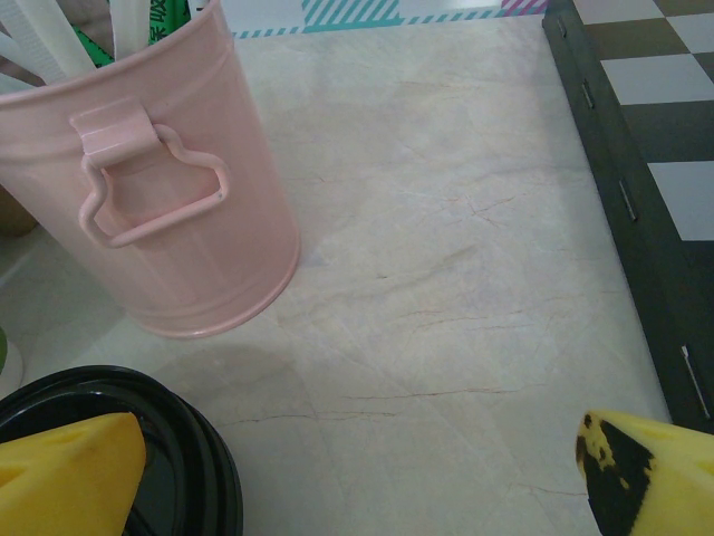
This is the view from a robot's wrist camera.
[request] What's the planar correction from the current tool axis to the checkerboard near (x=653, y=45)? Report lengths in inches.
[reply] You'd move 5.8 inches right and 3.0 inches up.
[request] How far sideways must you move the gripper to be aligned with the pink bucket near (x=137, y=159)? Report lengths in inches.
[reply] Approximately 2.5 inches left.
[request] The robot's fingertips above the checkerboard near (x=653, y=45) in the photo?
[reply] No.
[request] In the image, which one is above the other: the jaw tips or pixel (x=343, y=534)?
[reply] The jaw tips appear above pixel (x=343, y=534) in the image.
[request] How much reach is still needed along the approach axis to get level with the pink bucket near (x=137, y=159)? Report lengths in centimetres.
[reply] The pink bucket near (x=137, y=159) is 5.7 centimetres ahead.
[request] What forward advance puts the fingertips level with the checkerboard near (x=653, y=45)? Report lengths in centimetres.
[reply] About 17.7 centimetres along the axis.
